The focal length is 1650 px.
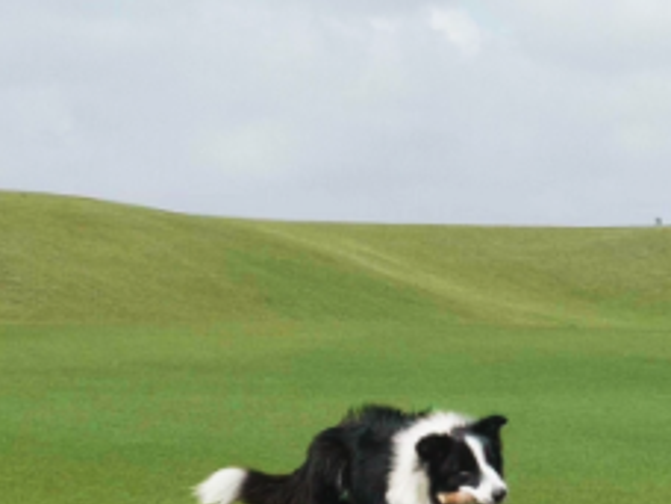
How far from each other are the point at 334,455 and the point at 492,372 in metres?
12.6

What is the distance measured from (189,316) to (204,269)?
19.6 feet

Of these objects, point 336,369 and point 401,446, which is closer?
point 401,446

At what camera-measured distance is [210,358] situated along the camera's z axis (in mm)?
23310

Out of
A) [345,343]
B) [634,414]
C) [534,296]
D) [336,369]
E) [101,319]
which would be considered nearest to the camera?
[634,414]

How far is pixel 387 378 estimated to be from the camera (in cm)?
2130

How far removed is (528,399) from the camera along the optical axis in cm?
1852

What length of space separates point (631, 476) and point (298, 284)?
34.8 meters

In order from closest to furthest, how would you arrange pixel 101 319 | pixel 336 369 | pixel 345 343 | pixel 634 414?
pixel 634 414, pixel 336 369, pixel 345 343, pixel 101 319

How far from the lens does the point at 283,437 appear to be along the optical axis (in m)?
14.4

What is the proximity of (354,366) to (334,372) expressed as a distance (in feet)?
2.99

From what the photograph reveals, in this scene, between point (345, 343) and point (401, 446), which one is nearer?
point (401, 446)

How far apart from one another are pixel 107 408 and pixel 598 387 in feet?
21.7

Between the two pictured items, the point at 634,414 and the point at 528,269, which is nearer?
the point at 634,414

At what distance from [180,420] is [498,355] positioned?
32.3 feet

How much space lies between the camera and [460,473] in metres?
8.50

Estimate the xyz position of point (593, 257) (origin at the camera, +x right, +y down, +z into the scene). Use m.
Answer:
(9.67, 0.22, 61.66)

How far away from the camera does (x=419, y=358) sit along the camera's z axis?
24.0m

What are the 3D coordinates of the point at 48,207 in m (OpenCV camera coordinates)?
(-9.12, -1.41, 52.82)

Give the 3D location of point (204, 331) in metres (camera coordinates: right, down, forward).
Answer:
(-2.24, 1.36, 28.48)

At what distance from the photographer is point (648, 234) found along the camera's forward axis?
65.6 meters

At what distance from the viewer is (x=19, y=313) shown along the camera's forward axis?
39.1 metres

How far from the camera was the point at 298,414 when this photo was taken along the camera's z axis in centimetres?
1653
